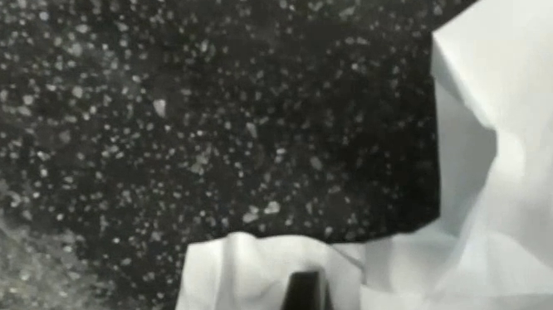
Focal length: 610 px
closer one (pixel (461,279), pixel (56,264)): pixel (461,279)
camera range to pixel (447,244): 15 cm
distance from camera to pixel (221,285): 18 cm
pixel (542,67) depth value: 14 cm
